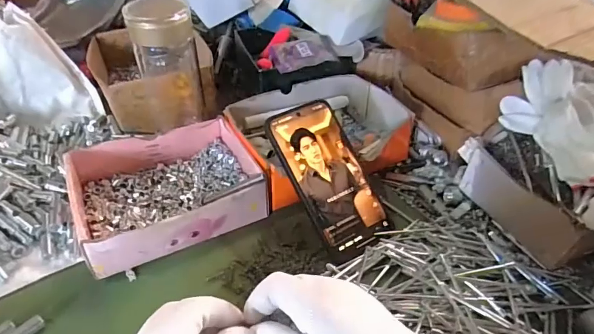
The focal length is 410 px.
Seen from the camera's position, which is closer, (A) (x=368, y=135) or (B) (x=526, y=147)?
(B) (x=526, y=147)

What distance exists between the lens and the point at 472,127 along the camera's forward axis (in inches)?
18.12

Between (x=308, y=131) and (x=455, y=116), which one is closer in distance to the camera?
(x=308, y=131)

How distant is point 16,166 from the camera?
455 millimetres

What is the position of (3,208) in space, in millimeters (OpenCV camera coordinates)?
(-299, 42, 412)

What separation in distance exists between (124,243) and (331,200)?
0.194 meters

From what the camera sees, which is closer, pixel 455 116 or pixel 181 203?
pixel 181 203

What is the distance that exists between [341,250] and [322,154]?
0.097 meters

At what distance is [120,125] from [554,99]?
51.1cm

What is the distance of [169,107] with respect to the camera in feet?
1.615

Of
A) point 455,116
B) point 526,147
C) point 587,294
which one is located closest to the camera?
point 587,294

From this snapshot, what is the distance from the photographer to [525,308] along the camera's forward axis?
1.139ft

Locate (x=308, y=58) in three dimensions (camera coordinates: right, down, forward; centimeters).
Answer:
(1.4, -13.7, 51.1)

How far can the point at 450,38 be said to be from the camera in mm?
429

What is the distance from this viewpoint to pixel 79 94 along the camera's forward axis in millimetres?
578

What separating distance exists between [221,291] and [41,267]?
0.582 ft

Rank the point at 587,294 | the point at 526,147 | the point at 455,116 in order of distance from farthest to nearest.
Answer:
the point at 455,116, the point at 526,147, the point at 587,294

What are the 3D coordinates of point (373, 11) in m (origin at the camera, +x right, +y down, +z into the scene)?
(0.100, -0.203, 0.530)

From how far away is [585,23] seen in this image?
0.401 m

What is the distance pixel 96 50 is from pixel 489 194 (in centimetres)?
56.0

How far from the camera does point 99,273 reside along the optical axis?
36.8 centimetres

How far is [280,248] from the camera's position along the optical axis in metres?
0.405

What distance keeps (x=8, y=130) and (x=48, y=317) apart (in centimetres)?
30.5
